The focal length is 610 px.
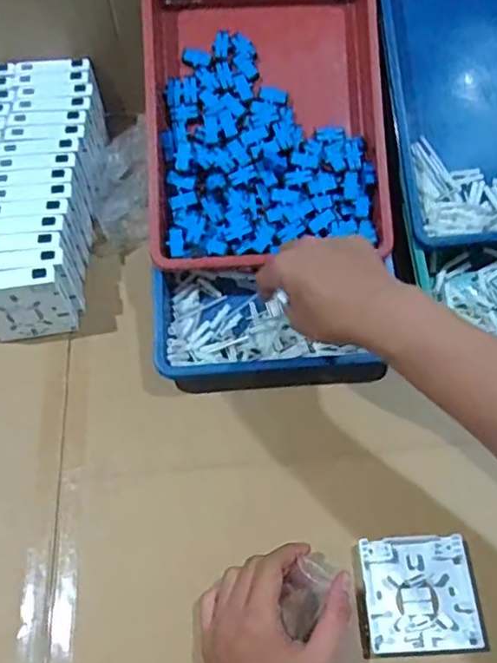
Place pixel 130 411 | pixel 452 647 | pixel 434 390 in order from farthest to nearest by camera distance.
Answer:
pixel 130 411
pixel 452 647
pixel 434 390

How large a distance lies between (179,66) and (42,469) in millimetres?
433

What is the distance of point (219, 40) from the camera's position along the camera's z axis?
647mm

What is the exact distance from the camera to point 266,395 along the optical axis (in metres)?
0.585

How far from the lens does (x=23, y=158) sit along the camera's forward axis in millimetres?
652

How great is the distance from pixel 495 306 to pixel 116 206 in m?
0.418

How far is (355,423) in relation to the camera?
1.890 ft

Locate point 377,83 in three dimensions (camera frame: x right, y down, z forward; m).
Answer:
(0.131, -0.249, 0.617)

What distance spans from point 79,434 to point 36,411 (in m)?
0.051

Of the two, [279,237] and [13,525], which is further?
[279,237]

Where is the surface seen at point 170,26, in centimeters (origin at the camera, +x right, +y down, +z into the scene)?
(-8.3, -32.4, 65.8)

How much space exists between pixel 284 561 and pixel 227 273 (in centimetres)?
29.3

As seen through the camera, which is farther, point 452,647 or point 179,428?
point 179,428

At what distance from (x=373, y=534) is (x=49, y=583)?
0.920 feet

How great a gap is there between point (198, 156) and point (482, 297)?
1.063 feet

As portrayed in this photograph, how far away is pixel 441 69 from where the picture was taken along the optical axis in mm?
650

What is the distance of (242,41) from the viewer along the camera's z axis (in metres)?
0.648

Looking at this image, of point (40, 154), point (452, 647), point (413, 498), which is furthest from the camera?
point (40, 154)

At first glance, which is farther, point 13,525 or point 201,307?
point 201,307

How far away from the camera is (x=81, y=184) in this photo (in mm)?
673

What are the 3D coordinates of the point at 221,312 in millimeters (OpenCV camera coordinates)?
(-27, -19, 621)

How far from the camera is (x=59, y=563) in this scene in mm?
522

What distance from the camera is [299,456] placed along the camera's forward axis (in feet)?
1.836
